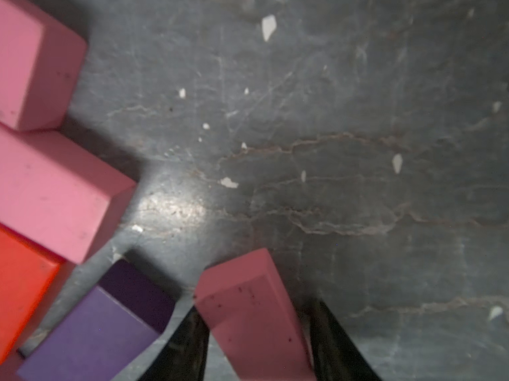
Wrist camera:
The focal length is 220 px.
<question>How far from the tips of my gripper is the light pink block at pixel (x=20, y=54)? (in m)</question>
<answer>0.11</answer>
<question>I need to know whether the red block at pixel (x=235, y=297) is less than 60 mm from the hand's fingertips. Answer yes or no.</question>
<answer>yes</answer>
